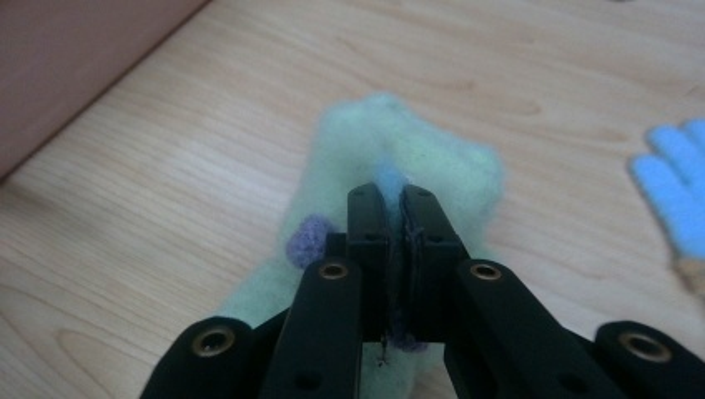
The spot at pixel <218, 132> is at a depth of 20.7 centimetres.
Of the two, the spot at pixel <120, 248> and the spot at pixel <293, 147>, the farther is the spot at pixel <293, 147>.
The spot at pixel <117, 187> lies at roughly 18.9 centimetres from the camera.
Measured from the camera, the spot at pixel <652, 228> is 18.2 centimetres away.
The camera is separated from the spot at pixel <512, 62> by 24.1 centimetres.
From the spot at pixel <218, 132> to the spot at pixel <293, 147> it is 4.5 centimetres.
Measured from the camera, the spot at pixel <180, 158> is 19.8 centimetres away.
